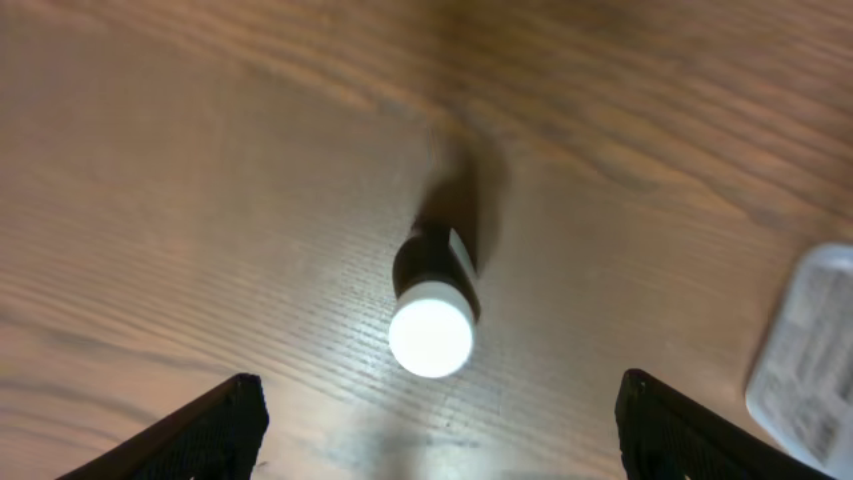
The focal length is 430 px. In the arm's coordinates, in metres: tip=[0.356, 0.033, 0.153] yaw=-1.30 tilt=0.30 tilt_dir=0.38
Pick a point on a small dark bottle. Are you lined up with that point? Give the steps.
Small dark bottle: pixel (436, 314)
Going straight down, the gripper lands at: (432, 317)
Offset right in the image: about 0.001 m
Offset up in the image: about 0.002 m
Image right, in the arm's axes = (cos(yaw), sin(yaw)) = (cos(-1.30), sin(-1.30)) = (0.267, -0.964)
Image up, in the arm's axes = (-sin(yaw), cos(yaw)) = (0.964, 0.267)
Move = offset right * image right + offset up * image up = 0.001 * (0.267, -0.964) + 0.002 * (0.964, 0.267) = (0.002, 0.000) m
New position = tip + move = (0.356, 0.033) + (0.002, 0.000) = (0.358, 0.033) m
Distance to move = sqrt(0.002^2 + 0.000^2) = 0.002 m
Lined up (within 0.02 m)? 0.002 < 0.02, so yes
